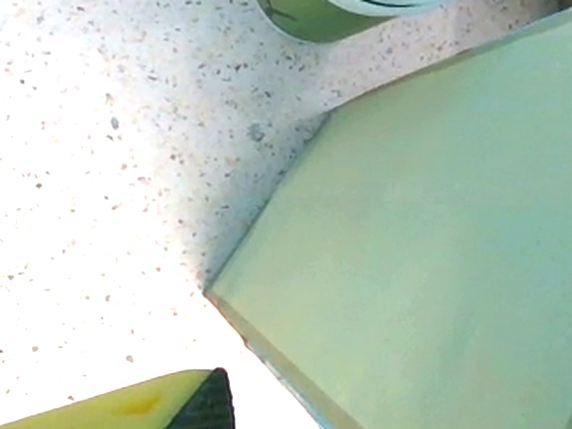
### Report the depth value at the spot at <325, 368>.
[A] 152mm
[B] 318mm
A

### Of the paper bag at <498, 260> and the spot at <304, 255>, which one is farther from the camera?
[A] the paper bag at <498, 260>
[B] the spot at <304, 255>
B

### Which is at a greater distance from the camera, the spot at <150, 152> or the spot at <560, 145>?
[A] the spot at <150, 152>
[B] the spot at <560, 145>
A

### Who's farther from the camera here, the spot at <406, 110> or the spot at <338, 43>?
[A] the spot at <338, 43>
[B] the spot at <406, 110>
A

